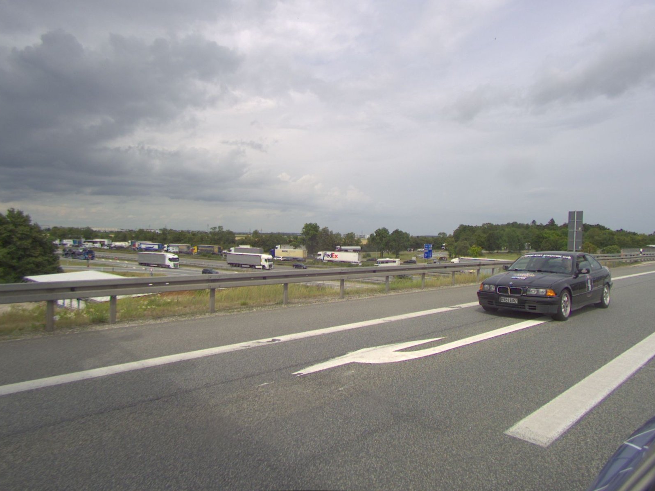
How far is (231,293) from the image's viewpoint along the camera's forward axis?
40.2 ft

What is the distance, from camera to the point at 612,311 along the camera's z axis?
30.0 ft

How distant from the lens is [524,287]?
8.53 meters

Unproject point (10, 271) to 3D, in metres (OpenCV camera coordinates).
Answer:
(-56.91, 4.55, 70.62)

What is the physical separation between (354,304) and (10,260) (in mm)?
83499

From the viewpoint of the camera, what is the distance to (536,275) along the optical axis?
8466 mm

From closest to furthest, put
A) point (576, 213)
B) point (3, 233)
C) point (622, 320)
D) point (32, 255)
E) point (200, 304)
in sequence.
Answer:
point (622, 320), point (200, 304), point (576, 213), point (3, 233), point (32, 255)

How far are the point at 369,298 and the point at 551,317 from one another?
13.3 ft

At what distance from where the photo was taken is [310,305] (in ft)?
30.7

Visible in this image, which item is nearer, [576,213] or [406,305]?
[406,305]

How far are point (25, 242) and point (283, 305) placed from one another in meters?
83.7

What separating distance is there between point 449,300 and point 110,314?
321 inches

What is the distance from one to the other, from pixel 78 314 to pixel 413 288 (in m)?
9.60

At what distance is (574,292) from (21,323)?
11.2m

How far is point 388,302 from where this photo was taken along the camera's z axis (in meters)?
10.0

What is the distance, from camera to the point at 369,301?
10155 millimetres

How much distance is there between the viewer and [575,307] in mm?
8644

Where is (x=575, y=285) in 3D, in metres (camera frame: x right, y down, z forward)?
(5.02, 0.77, 8.48)

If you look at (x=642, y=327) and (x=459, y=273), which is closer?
(x=642, y=327)

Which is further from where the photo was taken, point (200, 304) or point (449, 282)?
point (449, 282)

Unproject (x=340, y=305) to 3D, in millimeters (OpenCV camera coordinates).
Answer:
(291, 1324, 9324)

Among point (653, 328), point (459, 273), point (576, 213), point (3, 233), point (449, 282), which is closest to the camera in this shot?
point (653, 328)

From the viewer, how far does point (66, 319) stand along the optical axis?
7818 mm
